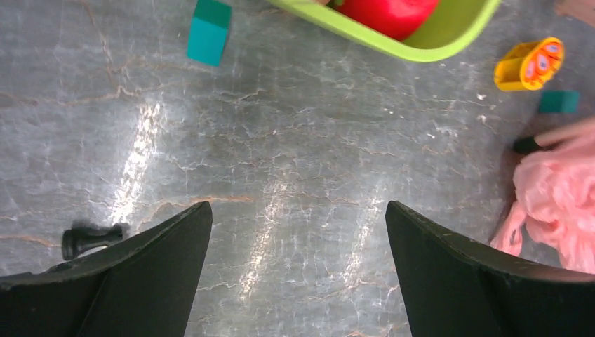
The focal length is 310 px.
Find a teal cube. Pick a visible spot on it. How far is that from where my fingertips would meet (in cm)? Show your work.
Where the fingertips would meet: pixel (298, 207), depth ≈ 14.9 cm
Teal cube: pixel (211, 17), depth ≈ 22.1 cm
Ahead = object depth - fingertip depth = 22.1 - 14.9 = 7.2 cm
Right of the fingertips ≈ -6.5 cm
Down from the fingertips ≈ -13.0 cm
Straight-line distance = √(ahead² + right² + down²) = √(7.2² + (-6.5)² + (-13.0)²) = 16.2 cm
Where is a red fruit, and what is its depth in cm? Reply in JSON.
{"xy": [393, 17], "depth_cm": 21.2}
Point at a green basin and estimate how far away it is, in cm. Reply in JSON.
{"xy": [453, 26], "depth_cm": 23.0}
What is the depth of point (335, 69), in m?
0.28
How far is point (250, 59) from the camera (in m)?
0.25
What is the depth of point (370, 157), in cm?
30.7
